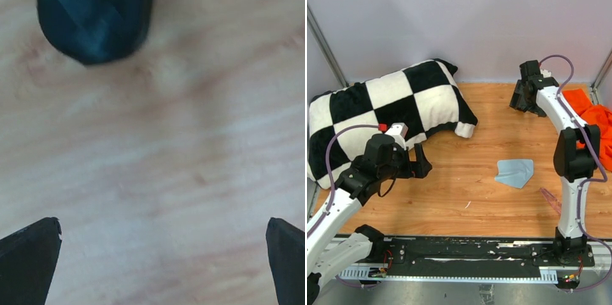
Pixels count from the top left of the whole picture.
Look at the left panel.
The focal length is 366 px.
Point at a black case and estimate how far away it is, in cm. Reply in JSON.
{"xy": [93, 11], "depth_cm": 18.1}
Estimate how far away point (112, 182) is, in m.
0.24
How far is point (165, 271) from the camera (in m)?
0.26
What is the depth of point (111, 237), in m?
0.25
